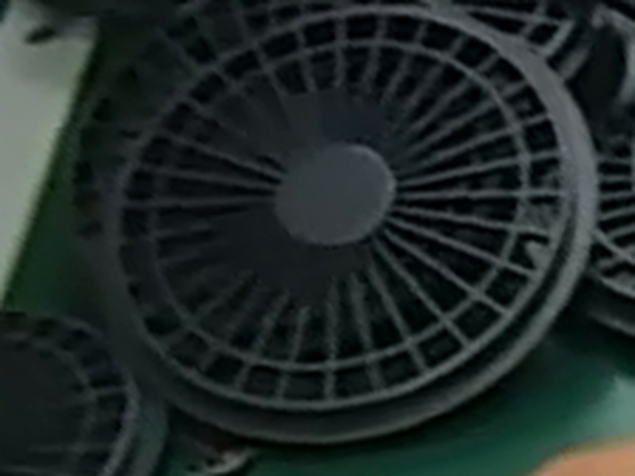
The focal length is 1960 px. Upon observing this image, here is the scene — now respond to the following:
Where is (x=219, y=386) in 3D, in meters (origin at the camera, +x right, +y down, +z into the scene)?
(-0.025, 0.038, 0.505)

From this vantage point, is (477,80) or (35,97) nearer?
(477,80)

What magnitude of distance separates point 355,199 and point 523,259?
4.8cm

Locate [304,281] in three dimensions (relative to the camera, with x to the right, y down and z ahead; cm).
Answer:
(-0.3, 1.2, 52.4)

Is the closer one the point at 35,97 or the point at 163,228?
the point at 163,228

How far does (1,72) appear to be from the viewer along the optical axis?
0.727m

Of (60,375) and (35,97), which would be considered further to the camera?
(35,97)

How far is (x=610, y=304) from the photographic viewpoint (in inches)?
20.07

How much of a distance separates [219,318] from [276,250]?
24 millimetres

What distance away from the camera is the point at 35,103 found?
0.704 m

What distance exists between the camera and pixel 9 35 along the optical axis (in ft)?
2.444

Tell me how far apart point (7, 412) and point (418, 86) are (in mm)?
144

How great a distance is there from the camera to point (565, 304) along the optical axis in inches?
19.86

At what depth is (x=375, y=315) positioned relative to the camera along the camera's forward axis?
516 mm

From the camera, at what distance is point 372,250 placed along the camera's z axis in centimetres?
51.6

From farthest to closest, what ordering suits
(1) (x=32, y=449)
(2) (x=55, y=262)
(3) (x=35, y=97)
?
(3) (x=35, y=97), (2) (x=55, y=262), (1) (x=32, y=449)

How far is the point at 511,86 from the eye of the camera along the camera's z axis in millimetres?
529

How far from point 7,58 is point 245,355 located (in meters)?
0.265

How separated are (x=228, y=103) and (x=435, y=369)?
0.107 m

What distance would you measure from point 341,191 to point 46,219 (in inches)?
3.64

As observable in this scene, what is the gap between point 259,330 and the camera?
525 mm

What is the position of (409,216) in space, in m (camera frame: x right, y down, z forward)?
(0.024, -0.006, 0.516)

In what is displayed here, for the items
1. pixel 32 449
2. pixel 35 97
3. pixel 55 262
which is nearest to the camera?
pixel 32 449
